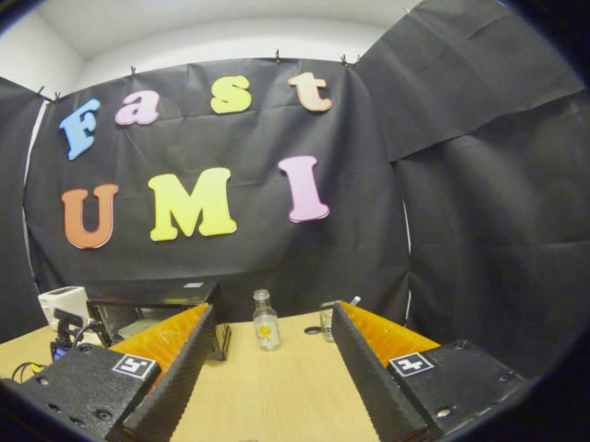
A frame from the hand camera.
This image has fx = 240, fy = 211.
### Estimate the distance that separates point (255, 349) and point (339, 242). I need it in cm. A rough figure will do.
It's about 56cm.

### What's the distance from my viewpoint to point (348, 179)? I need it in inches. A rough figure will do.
About 38in from the camera.

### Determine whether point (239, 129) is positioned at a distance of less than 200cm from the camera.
yes

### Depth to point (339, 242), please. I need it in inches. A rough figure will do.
Estimated at 37in.

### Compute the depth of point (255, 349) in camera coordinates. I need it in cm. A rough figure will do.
Looks like 60cm.

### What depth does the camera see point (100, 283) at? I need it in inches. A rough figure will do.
That's 25in.

